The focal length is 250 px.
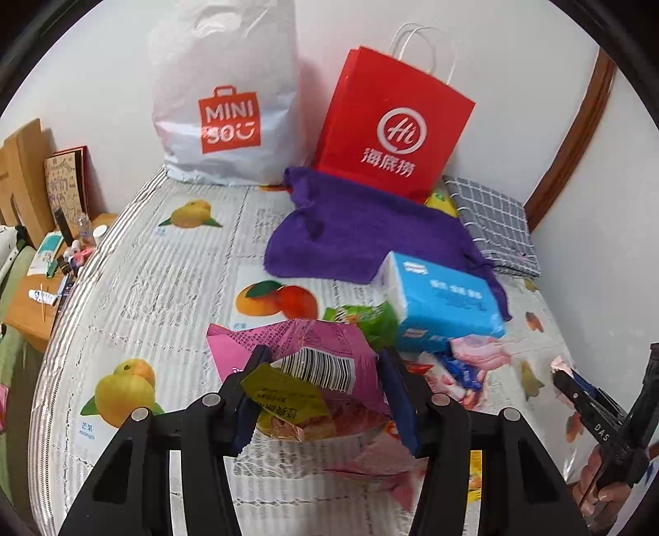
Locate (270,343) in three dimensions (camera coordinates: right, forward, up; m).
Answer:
(-0.025, 0.115, -0.027)

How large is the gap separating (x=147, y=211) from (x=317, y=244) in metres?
0.247

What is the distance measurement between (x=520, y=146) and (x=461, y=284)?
563 mm

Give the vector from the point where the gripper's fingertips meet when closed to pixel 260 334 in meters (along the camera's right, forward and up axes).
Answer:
(-0.031, -0.009, 0.011)

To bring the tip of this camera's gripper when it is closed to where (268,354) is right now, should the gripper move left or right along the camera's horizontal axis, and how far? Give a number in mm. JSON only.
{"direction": "left", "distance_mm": 23}

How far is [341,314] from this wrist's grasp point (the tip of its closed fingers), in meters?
0.101

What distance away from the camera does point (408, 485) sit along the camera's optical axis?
0.386 feet

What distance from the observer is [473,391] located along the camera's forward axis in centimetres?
21.8

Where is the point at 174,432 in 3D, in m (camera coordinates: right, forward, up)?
(-0.048, 0.060, -0.046)

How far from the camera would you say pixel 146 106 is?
322 millimetres

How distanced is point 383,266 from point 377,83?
0.285 m

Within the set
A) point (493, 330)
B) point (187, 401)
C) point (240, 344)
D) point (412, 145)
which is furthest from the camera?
point (412, 145)

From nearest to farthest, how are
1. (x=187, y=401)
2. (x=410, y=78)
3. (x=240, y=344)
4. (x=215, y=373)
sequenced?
(x=240, y=344)
(x=187, y=401)
(x=215, y=373)
(x=410, y=78)

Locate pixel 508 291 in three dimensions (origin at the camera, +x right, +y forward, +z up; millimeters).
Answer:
(382, 423, -10)

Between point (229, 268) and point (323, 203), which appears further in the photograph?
point (323, 203)

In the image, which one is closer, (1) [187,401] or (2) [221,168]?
(1) [187,401]

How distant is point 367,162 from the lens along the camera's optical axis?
1.302 ft

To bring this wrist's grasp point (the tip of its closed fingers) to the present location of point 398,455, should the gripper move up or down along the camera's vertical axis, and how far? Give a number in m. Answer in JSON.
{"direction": "down", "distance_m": 0.073}

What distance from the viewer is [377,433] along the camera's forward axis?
18.3 centimetres

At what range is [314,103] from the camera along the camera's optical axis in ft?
1.293

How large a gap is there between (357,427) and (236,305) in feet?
0.557

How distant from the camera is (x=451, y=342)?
23.4 centimetres

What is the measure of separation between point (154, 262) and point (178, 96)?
24.3 cm

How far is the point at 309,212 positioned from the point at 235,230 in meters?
0.096

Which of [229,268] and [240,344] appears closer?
[240,344]

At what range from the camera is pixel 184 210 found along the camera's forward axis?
299mm

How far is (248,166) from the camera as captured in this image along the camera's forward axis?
345mm
